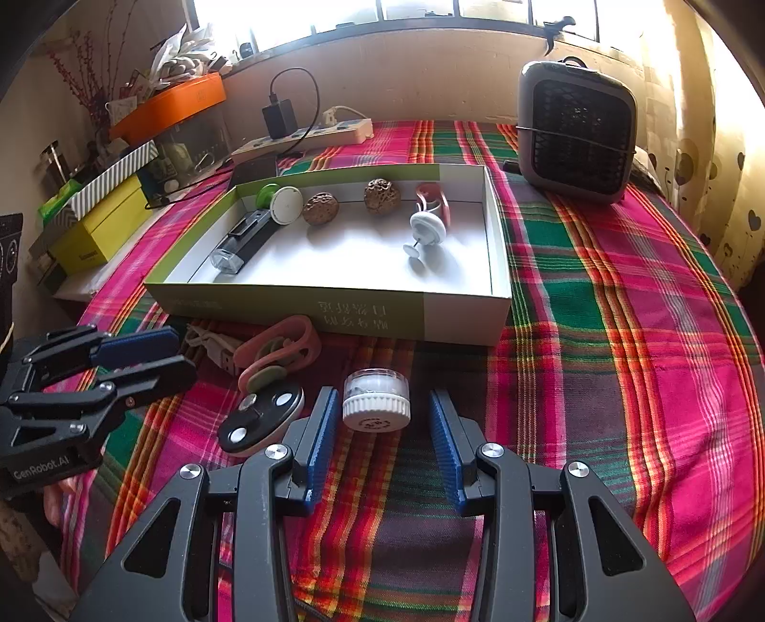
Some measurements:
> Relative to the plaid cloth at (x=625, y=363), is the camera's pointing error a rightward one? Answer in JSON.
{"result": "no"}
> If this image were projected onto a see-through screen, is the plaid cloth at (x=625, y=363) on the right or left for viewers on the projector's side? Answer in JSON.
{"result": "right"}
